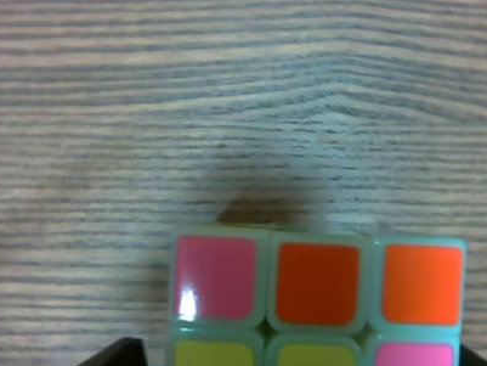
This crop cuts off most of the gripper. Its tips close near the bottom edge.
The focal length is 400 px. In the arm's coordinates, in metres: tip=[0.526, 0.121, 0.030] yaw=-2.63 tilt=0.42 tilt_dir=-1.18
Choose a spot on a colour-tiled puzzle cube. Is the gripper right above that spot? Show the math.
Colour-tiled puzzle cube: at (318, 327)
Where the gripper would land: (280, 360)
Gap right in the picture ≈ 0.006 m
Gap up in the picture ≈ 0.015 m
Picture right, in the arm's axes = (cos(yaw), sin(yaw)) = (cos(-2.63), sin(-2.63)) = (-0.872, -0.490)
Picture up, in the arm's axes = (-sin(yaw), cos(yaw)) = (0.490, -0.872)
Move = gap right × picture right + gap up × picture up = 0.006 × (-0.872, -0.490) + 0.015 × (0.490, -0.872) = (0.002, -0.016) m
Goal = tip + move = (0.526, 0.121) + (0.002, -0.016) = (0.528, 0.105) m
Length of the move = √(0.002² + (-0.016)²) = 0.016 m
Lined up (within 0.02 m)? 0.016 < 0.02, so yes
